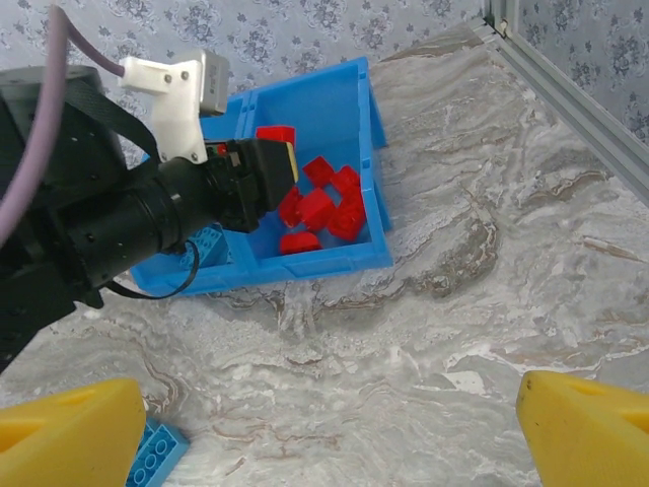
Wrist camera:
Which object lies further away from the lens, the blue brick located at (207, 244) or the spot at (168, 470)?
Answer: the blue brick located at (207, 244)
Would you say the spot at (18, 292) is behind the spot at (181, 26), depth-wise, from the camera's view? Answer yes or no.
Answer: no
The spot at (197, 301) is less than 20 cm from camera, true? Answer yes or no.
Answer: no
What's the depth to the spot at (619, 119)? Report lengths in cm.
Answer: approx. 49.0 cm
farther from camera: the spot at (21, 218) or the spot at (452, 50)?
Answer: the spot at (452, 50)
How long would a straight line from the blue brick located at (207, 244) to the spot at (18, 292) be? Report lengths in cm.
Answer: approx. 32.6 cm
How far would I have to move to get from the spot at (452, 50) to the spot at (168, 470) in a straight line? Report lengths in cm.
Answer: approx. 65.9 cm
